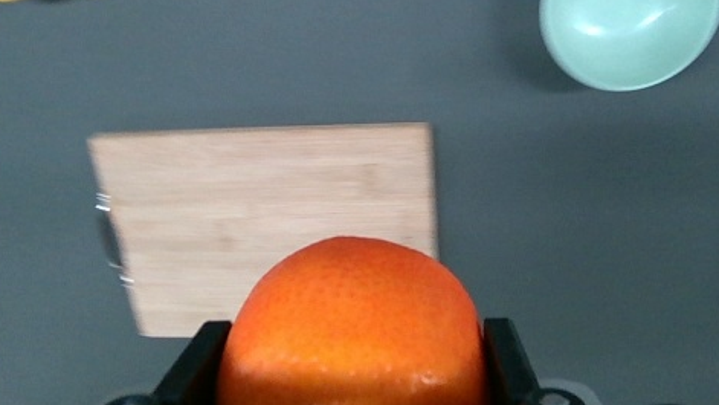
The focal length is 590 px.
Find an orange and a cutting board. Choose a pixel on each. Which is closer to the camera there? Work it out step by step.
Orange: at (353, 384), depth ≈ 11.8 cm
Cutting board: at (211, 207), depth ≈ 59.3 cm
Depths: 11.8 < 59.3
Answer: orange
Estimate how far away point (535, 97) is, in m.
0.54
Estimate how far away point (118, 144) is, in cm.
57.7
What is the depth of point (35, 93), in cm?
57.6
